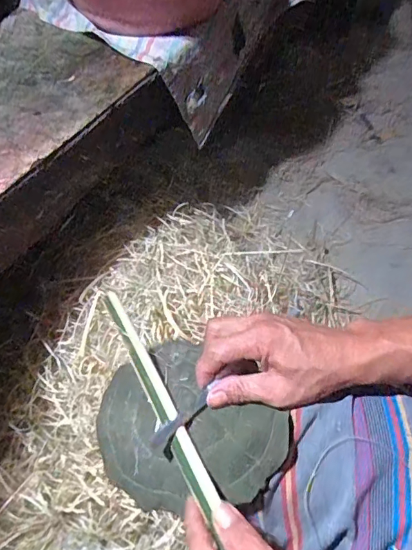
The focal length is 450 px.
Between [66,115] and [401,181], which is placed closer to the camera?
[66,115]

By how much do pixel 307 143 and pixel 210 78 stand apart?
61.4cm

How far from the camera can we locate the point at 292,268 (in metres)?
1.023

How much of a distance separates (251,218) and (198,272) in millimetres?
399

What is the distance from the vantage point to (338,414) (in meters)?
0.405

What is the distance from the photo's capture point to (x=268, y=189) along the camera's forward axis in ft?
3.882

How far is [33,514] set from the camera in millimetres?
746

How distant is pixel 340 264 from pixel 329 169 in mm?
320

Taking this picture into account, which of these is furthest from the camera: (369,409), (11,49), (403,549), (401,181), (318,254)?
(401,181)

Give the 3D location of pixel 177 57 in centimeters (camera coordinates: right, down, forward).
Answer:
(-4.1, -31.8, 62.8)

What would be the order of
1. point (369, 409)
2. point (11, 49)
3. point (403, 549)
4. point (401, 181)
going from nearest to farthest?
1. point (403, 549)
2. point (369, 409)
3. point (11, 49)
4. point (401, 181)

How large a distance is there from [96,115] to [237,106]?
777 mm

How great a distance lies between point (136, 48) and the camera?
618 millimetres

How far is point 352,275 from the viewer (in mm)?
1065

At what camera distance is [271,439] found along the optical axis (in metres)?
0.393

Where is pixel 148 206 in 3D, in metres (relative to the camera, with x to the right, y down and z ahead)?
(-0.120, -0.144, 0.924)

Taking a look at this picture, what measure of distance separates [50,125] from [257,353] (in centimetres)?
38.3

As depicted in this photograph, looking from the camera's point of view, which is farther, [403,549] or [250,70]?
[250,70]

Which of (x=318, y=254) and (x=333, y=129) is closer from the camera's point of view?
(x=318, y=254)

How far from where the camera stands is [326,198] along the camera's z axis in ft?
3.947

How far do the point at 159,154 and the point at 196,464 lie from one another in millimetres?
812

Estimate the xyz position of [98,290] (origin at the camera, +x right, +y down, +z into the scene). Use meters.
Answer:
(-0.177, 0.024, 0.747)

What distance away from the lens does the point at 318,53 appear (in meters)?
1.524
